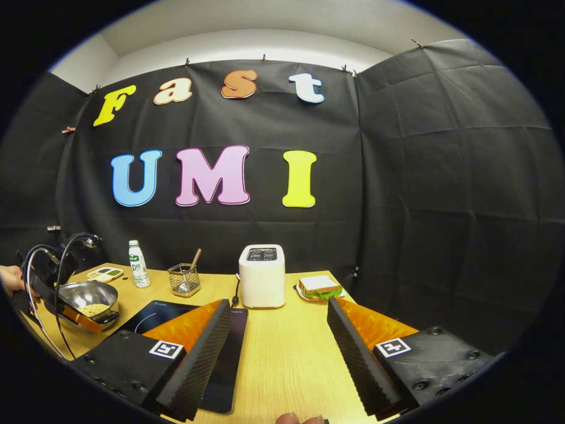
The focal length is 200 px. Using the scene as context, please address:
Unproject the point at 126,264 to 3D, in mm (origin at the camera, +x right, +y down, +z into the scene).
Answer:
(-851, 324, 791)

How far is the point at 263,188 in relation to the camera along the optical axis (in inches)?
37.52

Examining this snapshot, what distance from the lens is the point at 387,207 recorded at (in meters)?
0.906

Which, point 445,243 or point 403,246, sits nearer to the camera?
point 445,243

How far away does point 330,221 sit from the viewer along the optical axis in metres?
1.012

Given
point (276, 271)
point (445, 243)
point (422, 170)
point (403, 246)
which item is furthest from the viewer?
point (403, 246)

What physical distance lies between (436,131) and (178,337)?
40.93 inches

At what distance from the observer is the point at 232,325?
0.353m

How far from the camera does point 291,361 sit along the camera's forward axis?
27.1cm

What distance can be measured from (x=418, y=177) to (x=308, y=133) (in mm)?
615

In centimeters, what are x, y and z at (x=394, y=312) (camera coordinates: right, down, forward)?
(58.0, 58.3, 77.3)

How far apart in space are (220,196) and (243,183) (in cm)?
13.3

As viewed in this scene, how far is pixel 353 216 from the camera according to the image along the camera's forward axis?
3.393ft

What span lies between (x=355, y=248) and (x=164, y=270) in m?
1.056

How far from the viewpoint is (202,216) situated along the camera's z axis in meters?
0.913

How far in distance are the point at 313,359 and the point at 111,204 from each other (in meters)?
1.131

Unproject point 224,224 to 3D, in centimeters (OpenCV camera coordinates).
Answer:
(-27.9, 6.7, 93.0)

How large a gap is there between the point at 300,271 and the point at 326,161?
26.51 inches

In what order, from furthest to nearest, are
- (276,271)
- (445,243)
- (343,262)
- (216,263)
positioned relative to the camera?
(343,262) > (216,263) > (445,243) > (276,271)

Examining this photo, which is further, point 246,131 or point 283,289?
point 246,131

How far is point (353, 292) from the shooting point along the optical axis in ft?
3.488

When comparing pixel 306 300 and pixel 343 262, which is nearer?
pixel 306 300

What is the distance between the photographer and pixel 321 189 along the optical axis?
3.274 feet
